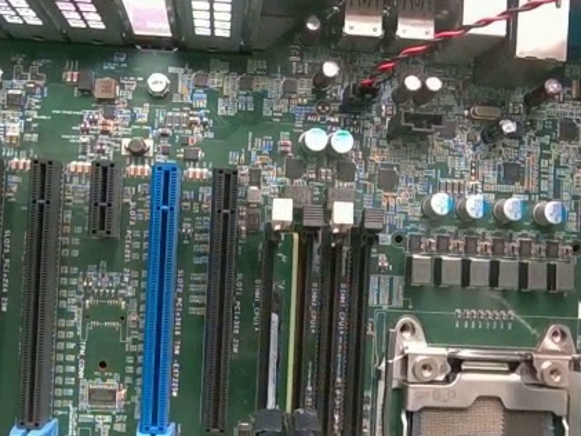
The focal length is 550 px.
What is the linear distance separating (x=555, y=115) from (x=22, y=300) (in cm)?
20.3

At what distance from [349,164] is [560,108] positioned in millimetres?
83

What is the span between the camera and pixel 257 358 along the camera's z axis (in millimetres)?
190

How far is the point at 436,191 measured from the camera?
20.1 cm

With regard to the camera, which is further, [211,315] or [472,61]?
[472,61]

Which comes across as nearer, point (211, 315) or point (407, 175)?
point (211, 315)

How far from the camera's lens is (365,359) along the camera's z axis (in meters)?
0.190

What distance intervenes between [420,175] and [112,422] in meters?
0.140

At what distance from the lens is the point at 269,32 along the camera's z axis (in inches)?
7.67

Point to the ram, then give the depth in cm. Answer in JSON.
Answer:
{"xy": [294, 315], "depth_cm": 19.0}

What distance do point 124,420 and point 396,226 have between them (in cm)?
11.8

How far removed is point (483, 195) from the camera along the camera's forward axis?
0.667 feet

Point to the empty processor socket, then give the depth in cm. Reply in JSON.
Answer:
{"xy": [485, 410], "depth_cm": 19.6}

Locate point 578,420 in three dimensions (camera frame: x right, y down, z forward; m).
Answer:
(0.105, 0.074, 0.203)

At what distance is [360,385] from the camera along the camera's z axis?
7.47 inches

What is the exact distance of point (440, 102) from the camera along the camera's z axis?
204mm

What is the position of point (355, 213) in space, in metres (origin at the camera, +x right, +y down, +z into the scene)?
(0.022, -0.001, 0.188)

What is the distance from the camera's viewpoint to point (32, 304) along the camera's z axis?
0.567 ft
